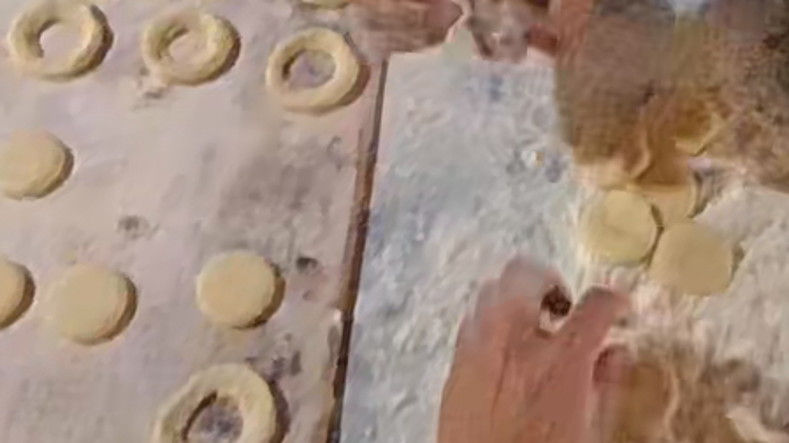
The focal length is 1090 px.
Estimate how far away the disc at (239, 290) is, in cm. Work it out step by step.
Edges: (195, 290), (282, 290)
Physical size ~ 5.2 cm
Apparent size = 282 - 195 = 87 px
Distance from the camera = focal length * physical size / apparent size = 1090 * 5.2 / 87 = 65.1 cm
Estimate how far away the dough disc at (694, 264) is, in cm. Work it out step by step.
Edges: (651, 259), (738, 259)
Physical size ~ 5.2 cm
Apparent size = 738 - 651 = 87 px
Distance from the camera = focal length * physical size / apparent size = 1090 * 5.2 / 87 = 65.1 cm
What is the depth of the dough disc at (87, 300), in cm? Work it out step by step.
Edges: (48, 305), (136, 305)
Physical size ~ 5.2 cm
Apparent size = 136 - 48 = 88 px
Distance from the camera = focal length * physical size / apparent size = 1090 * 5.2 / 88 = 64.4 cm
